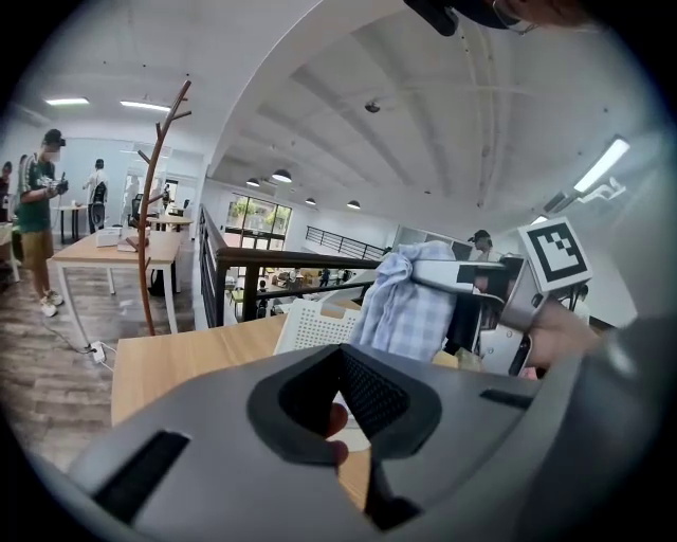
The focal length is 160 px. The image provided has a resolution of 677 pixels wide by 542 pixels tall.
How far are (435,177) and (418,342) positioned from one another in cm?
553.8

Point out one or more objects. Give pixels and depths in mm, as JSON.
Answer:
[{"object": "basket", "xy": [313, 323], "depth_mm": 499}, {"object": "cloth", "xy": [408, 296], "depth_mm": 171}]

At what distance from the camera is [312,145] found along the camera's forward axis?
3.95 m

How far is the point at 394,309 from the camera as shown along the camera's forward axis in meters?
0.17

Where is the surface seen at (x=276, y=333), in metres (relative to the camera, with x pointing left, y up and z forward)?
(0.243, -0.264, 0.587)

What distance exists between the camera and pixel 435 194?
4957mm

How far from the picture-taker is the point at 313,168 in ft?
17.51

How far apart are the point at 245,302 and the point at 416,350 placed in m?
0.80

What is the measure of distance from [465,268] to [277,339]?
618mm

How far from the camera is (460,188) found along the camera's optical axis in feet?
12.91

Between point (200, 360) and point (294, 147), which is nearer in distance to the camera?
point (200, 360)

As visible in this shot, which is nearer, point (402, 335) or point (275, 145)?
point (402, 335)

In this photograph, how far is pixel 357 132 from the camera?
3.21 meters

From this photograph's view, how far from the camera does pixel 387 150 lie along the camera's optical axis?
3.62 metres

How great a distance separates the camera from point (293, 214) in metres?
6.98

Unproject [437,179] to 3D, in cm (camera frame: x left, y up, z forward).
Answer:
(-302.9, 268.9, 401.8)

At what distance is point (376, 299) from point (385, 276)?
28mm

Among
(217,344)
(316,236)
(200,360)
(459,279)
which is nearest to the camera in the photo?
(459,279)
